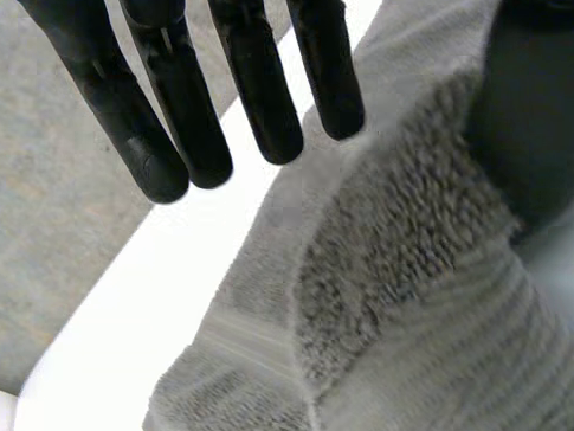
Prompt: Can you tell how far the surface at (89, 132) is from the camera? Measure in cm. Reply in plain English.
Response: The distance from the camera to the surface at (89, 132) is 64.4 cm.

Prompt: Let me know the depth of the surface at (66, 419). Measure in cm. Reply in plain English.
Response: The picture puts the surface at (66, 419) at a depth of 49.1 cm.

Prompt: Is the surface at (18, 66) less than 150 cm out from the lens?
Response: Yes.

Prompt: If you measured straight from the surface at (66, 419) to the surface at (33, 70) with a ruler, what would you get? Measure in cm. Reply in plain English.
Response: The Euclidean distance from the surface at (66, 419) to the surface at (33, 70) measures 42.5 cm.

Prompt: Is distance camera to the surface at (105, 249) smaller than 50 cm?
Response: No.

